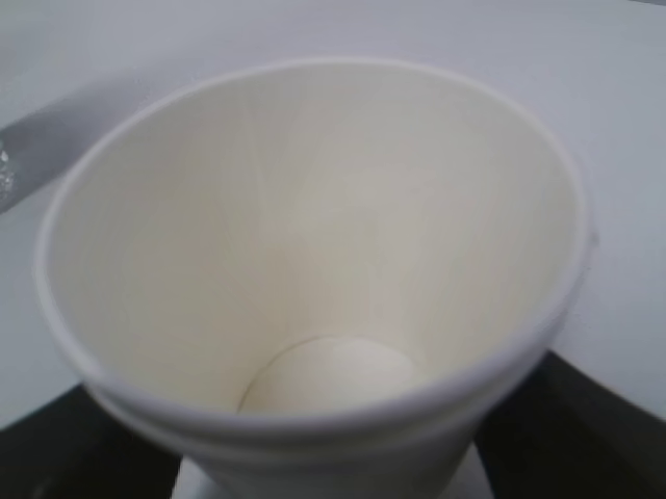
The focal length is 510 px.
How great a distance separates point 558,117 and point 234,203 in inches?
7.16

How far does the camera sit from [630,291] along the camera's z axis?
0.16 meters

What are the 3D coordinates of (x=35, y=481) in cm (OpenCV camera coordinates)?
(-3.6, 3.0, 6.1)

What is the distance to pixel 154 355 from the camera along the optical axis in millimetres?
98

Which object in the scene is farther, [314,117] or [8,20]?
[8,20]

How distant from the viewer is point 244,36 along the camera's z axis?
33.1 centimetres

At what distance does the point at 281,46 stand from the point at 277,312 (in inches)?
8.80

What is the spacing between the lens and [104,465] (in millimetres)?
72

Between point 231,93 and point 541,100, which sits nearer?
point 231,93

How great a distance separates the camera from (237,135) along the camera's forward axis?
109 millimetres

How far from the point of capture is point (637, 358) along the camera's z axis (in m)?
0.15

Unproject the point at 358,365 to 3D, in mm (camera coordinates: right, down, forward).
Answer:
(7, 39, 149)

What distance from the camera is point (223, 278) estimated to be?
12.2 cm

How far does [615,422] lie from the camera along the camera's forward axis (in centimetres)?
7.1

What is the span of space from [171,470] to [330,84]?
8.0 centimetres

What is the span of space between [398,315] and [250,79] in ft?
0.24

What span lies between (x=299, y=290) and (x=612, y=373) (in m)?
0.09

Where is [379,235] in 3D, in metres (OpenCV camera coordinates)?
(0.011, 0.001, 0.127)

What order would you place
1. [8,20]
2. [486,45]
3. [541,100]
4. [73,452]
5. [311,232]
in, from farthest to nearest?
[8,20]
[486,45]
[541,100]
[311,232]
[73,452]

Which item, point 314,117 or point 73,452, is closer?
point 73,452

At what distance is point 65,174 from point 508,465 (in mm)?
220

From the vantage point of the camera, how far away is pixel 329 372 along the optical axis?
14.8cm

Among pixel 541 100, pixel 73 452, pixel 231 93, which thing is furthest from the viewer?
pixel 541 100
